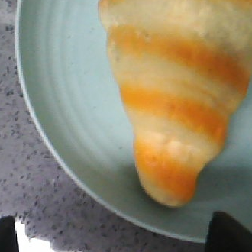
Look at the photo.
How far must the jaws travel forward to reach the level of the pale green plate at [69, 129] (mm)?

88 millimeters

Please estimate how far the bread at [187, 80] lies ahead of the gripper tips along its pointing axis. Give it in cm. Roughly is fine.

6 centimeters

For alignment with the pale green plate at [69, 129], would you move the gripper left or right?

left

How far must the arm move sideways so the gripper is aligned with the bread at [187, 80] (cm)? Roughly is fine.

3 centimeters to the right

